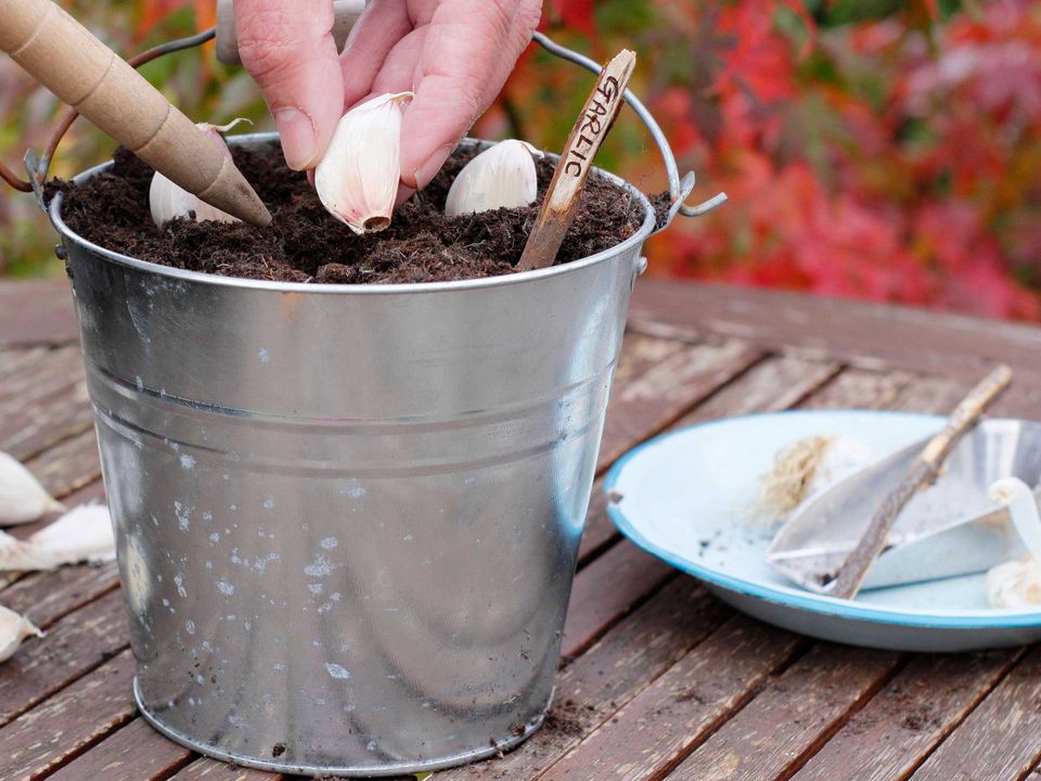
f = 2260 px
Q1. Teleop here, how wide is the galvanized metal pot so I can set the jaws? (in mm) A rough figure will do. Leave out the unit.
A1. 166

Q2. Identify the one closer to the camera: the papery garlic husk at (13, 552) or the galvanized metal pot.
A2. galvanized metal pot

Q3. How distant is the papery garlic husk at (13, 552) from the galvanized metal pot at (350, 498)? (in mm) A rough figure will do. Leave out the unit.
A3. 169

